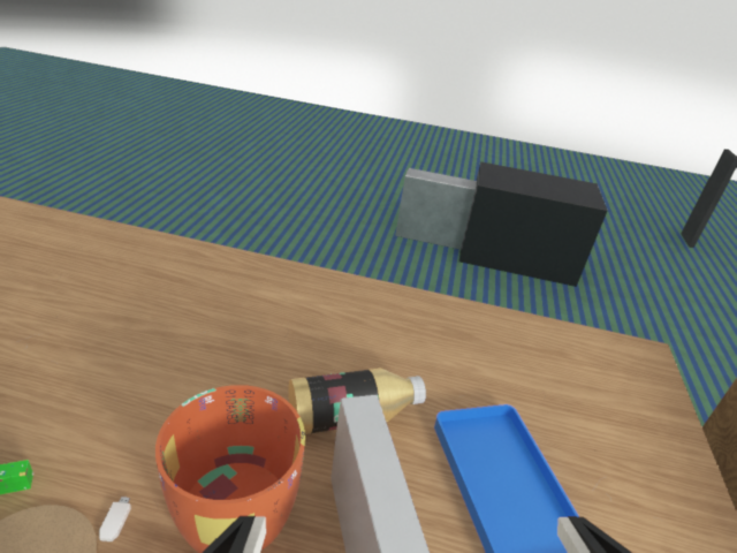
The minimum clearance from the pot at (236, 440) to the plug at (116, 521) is 1.6 inches.
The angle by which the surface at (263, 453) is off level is 79°.
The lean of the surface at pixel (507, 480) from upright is 90°.
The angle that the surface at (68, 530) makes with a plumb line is 90°.
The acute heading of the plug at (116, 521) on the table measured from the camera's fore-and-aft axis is 2°.
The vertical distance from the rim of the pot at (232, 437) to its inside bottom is 3.7 inches.
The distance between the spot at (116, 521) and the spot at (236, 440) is 4.6 inches.
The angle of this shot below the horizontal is 34°.
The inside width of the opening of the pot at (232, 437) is 4.4 inches.
